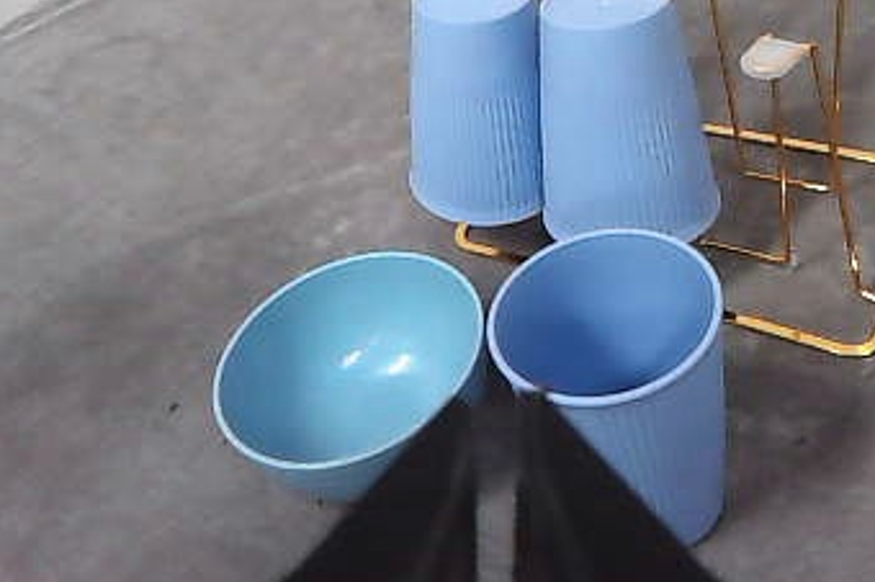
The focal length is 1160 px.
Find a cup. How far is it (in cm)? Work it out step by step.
Pixel: (606, 325)
Edges: (536, 255), (724, 428)
Size in the image = √((724 - 536)² + (428 - 255)²) = 255 px
Real size ≈ 9.0 cm
Distance = focal length · real size / size in the image = 1160 · 9.0 / 255 = 40.9 cm
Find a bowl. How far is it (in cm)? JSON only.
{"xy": [353, 354], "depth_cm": 53.8}
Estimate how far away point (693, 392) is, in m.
0.384
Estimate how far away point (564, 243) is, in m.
0.432
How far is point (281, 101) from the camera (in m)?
0.777
